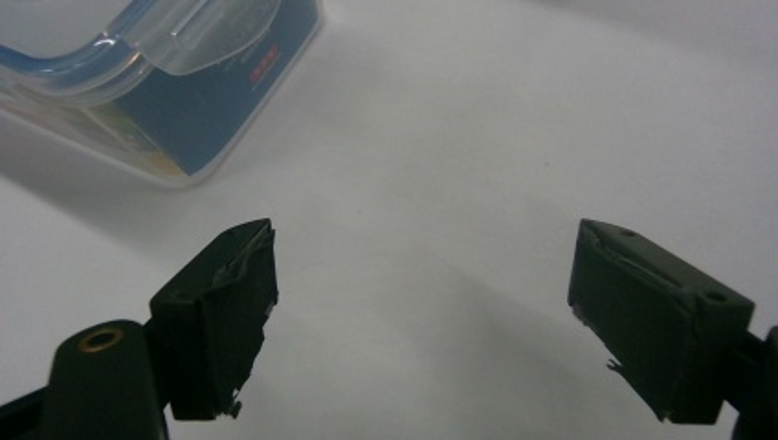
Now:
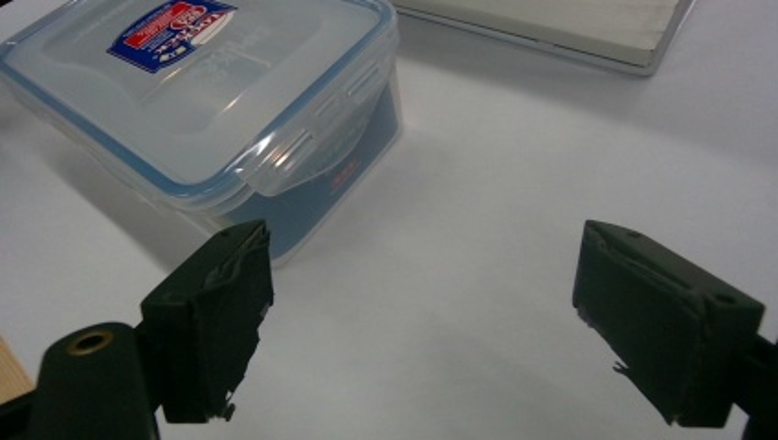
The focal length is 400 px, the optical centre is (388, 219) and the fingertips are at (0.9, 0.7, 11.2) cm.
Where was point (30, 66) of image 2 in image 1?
out of view
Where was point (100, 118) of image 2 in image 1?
out of view
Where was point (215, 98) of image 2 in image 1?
out of view
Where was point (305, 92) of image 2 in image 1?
out of view
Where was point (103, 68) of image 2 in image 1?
out of view
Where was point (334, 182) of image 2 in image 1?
[254, 74]
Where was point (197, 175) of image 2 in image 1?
[64, 45]
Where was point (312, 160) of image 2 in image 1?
[222, 34]
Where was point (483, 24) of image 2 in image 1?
out of view
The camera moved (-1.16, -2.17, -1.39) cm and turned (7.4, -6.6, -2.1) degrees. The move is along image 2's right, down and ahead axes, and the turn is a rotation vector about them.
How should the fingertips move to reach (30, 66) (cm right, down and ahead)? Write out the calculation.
Match in image 1: out of view, so can't triangulate
Depth ≈ 19.3 cm
Right of the camera = (x - centre x) × depth / focal length = (30 - 388) × 19.3 / 400 = -17.3 cm
Down from the camera = (y - centre y) × depth / focal length = (66 - 219) × 19.3 / 400 = -7.4 cm
Offset = (right, down, depth) - fingertips = (-17.3, -7.4, 19.3) - (0.9, 0.7, 11.2) = (-18.2, -8.1, 8.1) cm
Would closing now pinch that exact spot? no
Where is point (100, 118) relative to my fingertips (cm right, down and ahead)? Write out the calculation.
Match in image 1: out of view, so can't triangulate
Depth ≈ 16.3 cm
Right of the camera ≈ -11.9 cm
Down from the camera ≈ -4.2 cm
Offset = (right, down, depth) - fingertips = (-11.9, -4.2, 16.3) - (0.9, 0.7, 11.2) = (-12.8, -4.9, 5.1) cm
Would closing now pinch that exact spot? no
